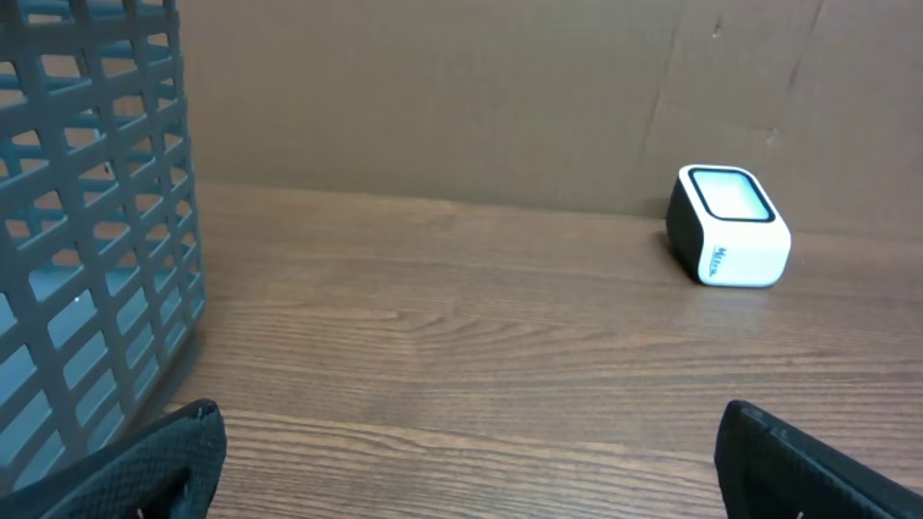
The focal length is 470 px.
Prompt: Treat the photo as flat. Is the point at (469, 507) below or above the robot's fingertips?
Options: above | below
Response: below

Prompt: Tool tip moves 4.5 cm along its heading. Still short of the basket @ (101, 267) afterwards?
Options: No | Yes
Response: Yes

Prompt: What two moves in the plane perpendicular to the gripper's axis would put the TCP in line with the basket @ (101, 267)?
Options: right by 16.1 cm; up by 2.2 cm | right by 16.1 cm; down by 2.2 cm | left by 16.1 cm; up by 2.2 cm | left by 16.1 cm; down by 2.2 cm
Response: left by 16.1 cm; down by 2.2 cm

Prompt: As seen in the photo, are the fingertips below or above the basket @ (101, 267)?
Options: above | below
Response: below

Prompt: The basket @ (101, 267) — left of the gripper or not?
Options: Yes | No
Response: Yes

